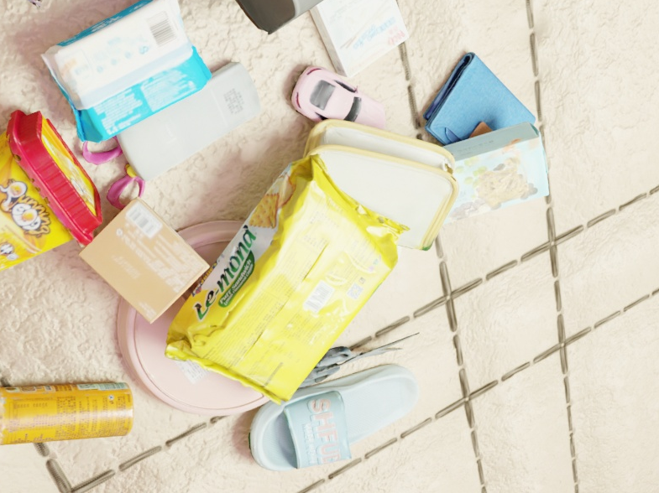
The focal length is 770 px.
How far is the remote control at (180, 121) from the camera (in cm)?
75.7
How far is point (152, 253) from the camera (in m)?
0.70
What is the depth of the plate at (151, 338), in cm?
84.4
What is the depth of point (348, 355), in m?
0.94
